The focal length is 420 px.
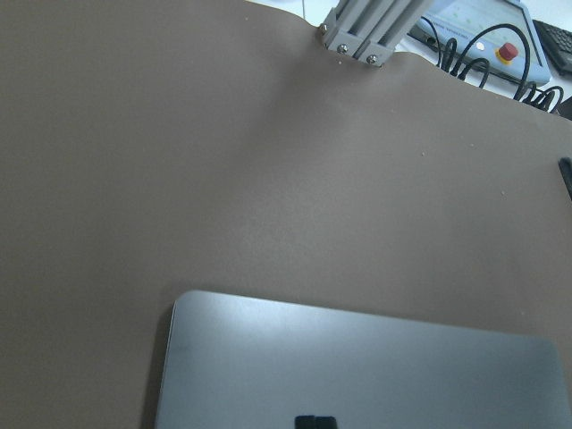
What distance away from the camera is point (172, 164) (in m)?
0.280

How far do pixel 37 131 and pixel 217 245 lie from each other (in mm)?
129

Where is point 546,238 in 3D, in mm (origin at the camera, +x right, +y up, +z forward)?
(262, -21, 418)

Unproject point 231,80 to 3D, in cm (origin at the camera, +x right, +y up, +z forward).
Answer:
(-4.3, 10.9, 33.2)

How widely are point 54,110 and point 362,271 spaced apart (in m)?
0.234

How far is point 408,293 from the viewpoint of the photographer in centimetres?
31.7

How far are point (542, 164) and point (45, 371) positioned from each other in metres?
0.509

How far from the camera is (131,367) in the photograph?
221 millimetres

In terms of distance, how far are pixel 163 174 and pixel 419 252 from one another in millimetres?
208

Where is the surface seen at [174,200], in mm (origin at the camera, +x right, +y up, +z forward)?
(-72, 11, 270)

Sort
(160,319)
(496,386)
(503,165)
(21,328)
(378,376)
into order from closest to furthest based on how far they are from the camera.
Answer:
(21,328) → (160,319) → (378,376) → (496,386) → (503,165)

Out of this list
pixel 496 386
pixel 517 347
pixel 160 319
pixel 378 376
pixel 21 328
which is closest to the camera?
pixel 21 328

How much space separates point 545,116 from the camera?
0.523 metres

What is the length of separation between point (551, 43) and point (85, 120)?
0.914 meters

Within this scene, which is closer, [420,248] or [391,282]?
[391,282]

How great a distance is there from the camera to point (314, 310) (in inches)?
10.62

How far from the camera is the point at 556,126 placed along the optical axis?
52.4cm

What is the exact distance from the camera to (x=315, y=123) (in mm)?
350

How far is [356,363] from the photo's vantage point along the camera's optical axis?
266 mm

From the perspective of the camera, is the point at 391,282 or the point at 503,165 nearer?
the point at 391,282

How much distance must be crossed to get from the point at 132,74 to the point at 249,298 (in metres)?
0.179

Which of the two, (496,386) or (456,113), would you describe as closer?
(496,386)

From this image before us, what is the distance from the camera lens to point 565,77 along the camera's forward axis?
0.823m
